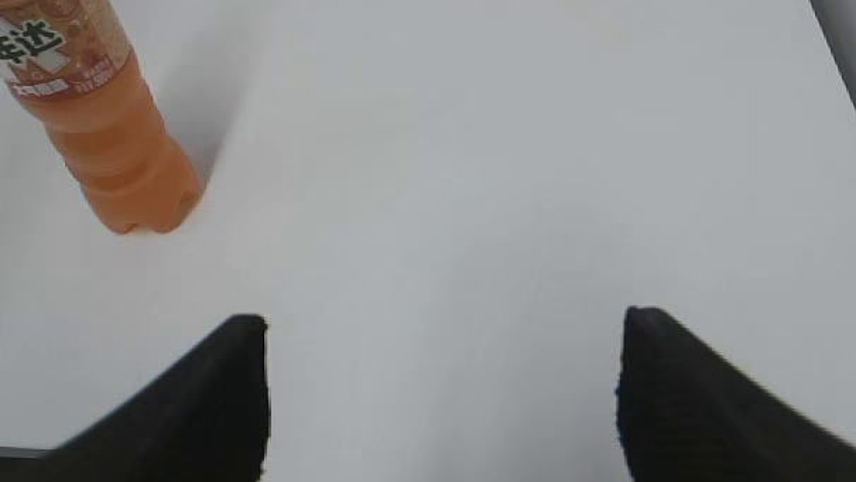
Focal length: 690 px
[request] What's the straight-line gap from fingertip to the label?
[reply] 29.2 cm.
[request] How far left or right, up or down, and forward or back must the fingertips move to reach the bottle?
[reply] 17.6 cm left; 0.0 cm up; 24.0 cm forward.
